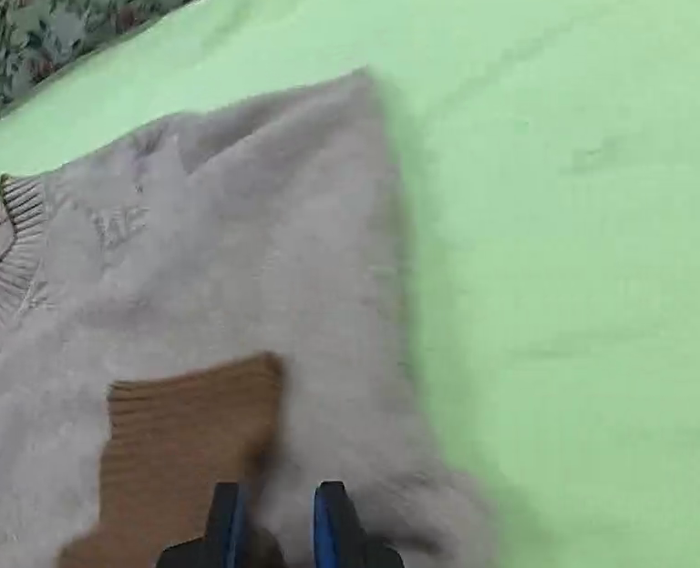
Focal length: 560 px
distant one of the green sheet @ (x=692, y=212), pixel (x=620, y=57): pixel (x=620, y=57)
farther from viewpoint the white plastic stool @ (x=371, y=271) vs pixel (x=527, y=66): white plastic stool not visible
